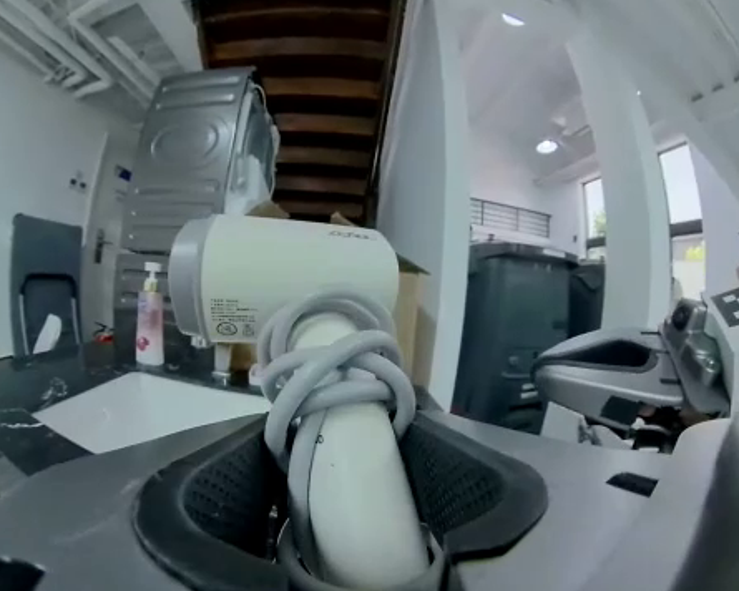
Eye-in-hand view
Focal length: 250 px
(1) Farther one, the surface at (425, 286) or the surface at (444, 427)?
Solution: The surface at (425, 286).
(2) How far back from the lens is the dark grey bin seen at (530, 316)? Answer in centimetres.
Solution: 98.0 centimetres.
